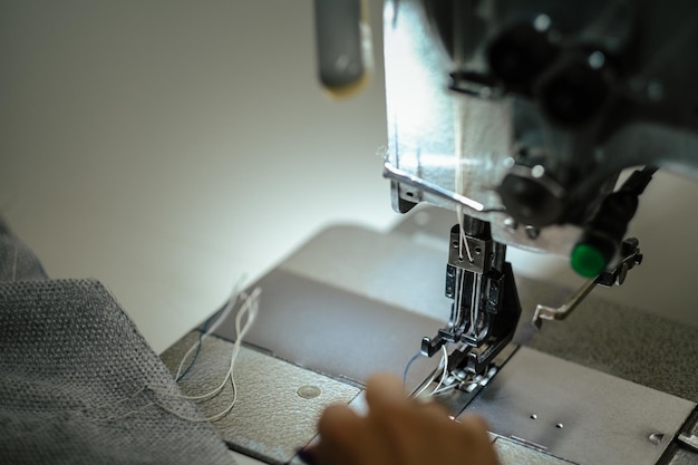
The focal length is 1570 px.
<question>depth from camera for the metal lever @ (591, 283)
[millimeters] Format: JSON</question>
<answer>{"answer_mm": 559}</answer>
